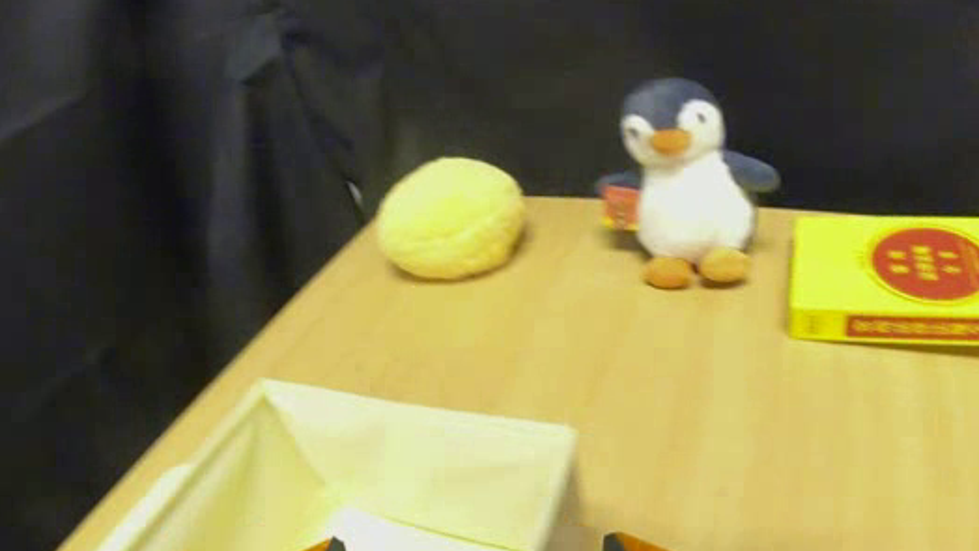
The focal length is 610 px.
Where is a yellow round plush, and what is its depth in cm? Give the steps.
Position in the image: (449, 213)
Opposite edges: (376, 218), (524, 218)
Span in pixels = 524 - 376 = 148 px
Actual span ≈ 16.2 cm
Depth = focal length · actual span / span in pixels = 610 · 16.2 / 148 = 66.8 cm
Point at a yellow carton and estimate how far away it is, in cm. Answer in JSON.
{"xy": [905, 279], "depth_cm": 45.0}
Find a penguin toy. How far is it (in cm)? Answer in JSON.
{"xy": [697, 182], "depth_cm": 56.5}
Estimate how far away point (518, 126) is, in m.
0.907
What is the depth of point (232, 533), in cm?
32.8
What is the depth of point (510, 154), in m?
0.952
